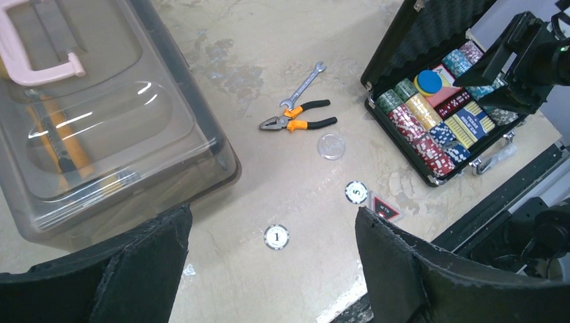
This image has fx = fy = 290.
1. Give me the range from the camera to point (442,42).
0.578 meters.
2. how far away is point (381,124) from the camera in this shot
0.548 meters.
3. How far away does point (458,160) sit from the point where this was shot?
0.505 meters.
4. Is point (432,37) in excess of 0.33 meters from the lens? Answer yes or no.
Yes.
